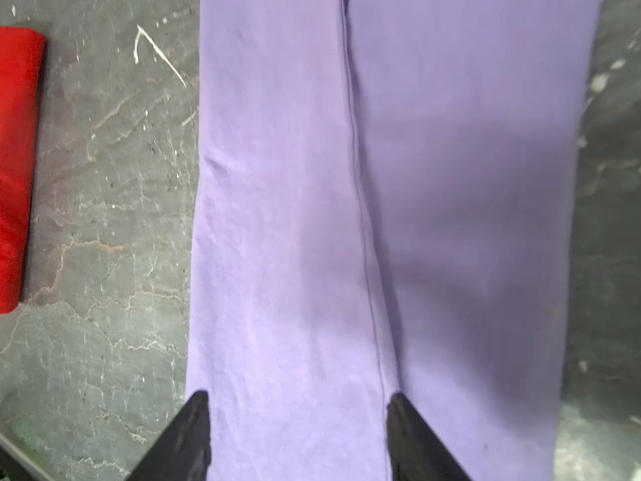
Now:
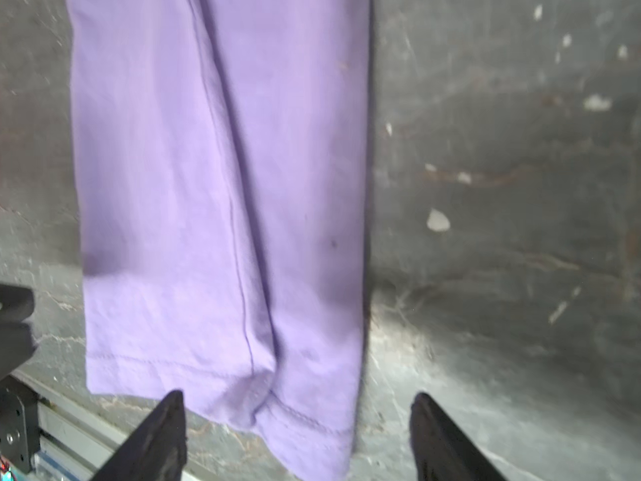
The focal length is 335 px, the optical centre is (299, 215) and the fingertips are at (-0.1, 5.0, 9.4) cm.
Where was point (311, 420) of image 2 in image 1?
out of view
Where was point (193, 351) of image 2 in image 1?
out of view
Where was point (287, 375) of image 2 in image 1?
out of view
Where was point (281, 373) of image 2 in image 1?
out of view
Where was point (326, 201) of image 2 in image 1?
[519, 442]
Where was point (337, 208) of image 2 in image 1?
[530, 450]
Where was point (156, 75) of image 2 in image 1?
[300, 245]
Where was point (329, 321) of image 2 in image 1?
out of view
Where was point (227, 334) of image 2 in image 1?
out of view
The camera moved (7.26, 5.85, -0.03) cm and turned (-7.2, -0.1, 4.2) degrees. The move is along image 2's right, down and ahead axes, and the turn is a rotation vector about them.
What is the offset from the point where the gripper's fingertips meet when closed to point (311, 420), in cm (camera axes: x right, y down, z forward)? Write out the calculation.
Match in image 1: out of view, so can't triangulate
Estimated depth ≈ 14.3 cm
Right of the camera ≈ 0.5 cm
Down from the camera ≈ 8.2 cm
Offset = (right, down, depth) − fingertips = (0.5, 8.2, 14.3) − (-0.1, 5.0, 9.4) = (0.6, 3.2, 4.9) cm
Between the fingers? no
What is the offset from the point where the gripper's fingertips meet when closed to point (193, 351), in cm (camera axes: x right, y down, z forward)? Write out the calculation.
Match in image 1: out of view, so can't triangulate
Estimated depth ≈ 17.4 cm
Right of the camera ≈ -5.5 cm
Down from the camera ≈ 6.6 cm
Offset = (right, down, depth) − fingertips = (-5.5, 6.6, 17.4) − (-0.1, 5.0, 9.4) = (-5.4, 1.6, 8.0) cm
Between the fingers? no
